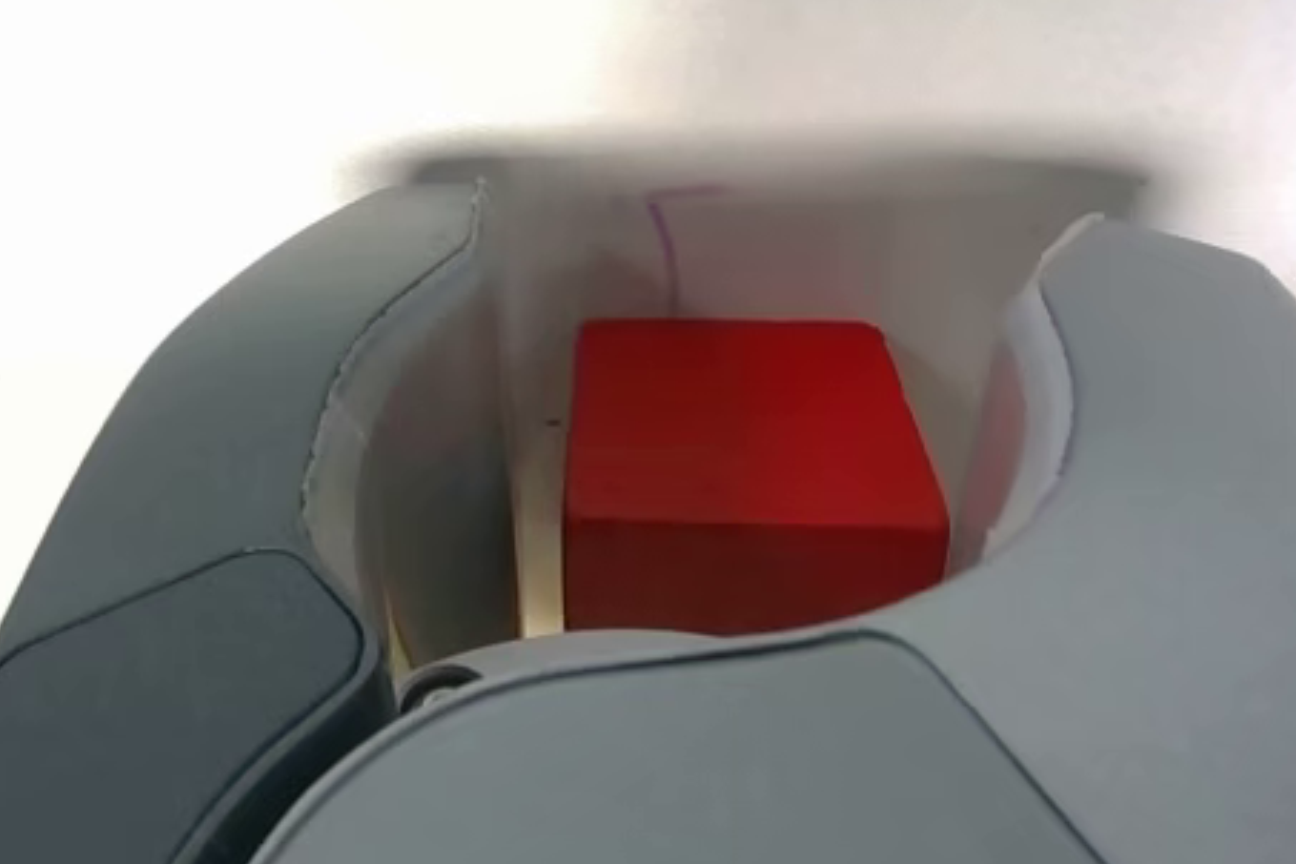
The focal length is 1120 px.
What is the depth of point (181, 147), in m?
0.145
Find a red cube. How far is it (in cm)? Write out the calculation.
Location: (750, 493)
Opposite edges: (567, 477), (934, 477)
Span in the image = 934 - 567 = 367 px
True span: about 3.8 cm
Distance from the camera = focal length * true span / span in the image = 1120 * 3.8 / 367 = 11.6 cm
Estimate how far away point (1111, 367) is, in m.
0.079
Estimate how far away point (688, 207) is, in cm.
14.2
